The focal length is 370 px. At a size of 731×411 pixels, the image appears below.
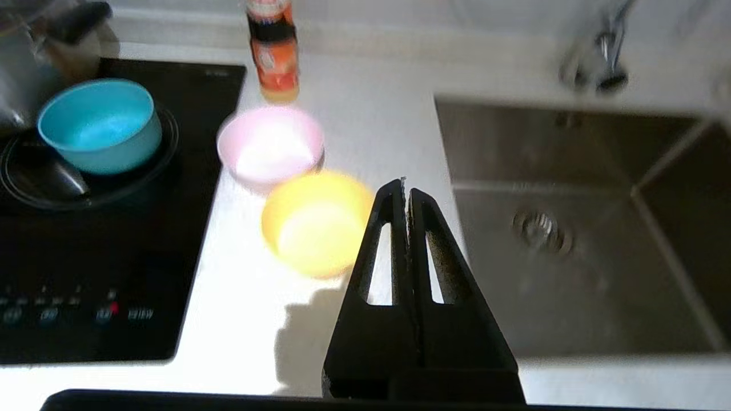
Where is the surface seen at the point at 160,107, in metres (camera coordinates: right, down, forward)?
(-0.280, -0.141, 0.503)

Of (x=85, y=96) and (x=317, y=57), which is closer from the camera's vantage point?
(x=85, y=96)

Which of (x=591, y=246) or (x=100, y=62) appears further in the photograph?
(x=591, y=246)

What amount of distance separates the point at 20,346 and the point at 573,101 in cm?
77.5

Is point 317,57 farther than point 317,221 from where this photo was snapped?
Yes

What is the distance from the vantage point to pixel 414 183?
476 mm

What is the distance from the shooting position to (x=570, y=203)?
77.8 cm

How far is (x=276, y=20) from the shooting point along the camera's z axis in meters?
0.447

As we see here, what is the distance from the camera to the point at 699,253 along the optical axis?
2.199 ft

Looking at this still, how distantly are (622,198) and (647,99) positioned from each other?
0.229 meters

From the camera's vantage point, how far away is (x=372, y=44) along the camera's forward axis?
2.062ft

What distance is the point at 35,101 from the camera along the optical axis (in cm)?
43.5

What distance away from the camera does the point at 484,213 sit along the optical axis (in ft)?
2.445

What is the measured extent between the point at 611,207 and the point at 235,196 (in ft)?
2.480

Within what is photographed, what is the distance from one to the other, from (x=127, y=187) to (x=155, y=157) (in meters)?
0.051

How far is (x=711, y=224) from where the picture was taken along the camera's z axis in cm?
65.4

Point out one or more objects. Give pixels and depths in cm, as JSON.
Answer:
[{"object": "black cooktop", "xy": [114, 274], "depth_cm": 36.5}]

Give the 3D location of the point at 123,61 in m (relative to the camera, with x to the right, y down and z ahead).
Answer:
(-0.360, -0.222, 0.547)
